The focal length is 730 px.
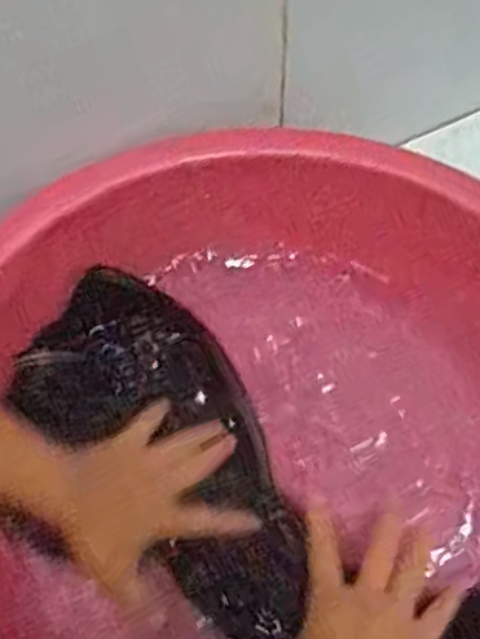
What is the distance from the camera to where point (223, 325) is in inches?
24.46

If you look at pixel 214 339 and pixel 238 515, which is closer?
pixel 238 515

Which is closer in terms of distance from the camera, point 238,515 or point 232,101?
point 238,515

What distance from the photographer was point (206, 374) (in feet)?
2.007

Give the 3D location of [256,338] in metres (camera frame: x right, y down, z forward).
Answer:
(0.014, 0.016, 0.618)

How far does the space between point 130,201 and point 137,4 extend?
0.491ft

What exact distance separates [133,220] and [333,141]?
173mm

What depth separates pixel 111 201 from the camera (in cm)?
58.5

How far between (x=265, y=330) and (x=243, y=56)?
21.7 cm

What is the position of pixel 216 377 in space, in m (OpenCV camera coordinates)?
(-0.019, 0.049, 0.610)

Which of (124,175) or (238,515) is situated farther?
(124,175)

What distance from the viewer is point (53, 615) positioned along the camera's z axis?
0.471m

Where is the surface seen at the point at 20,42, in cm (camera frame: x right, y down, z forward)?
(-14.0, -17.7, 48.4)

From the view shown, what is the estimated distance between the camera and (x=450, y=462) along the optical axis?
55.0 cm

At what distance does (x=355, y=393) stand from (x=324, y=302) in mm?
84

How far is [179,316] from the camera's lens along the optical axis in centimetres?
62.2

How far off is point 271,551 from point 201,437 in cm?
9.9

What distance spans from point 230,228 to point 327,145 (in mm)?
106

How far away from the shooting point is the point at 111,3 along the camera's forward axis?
0.488m

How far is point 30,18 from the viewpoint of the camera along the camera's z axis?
0.476 m

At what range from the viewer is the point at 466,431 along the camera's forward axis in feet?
1.834
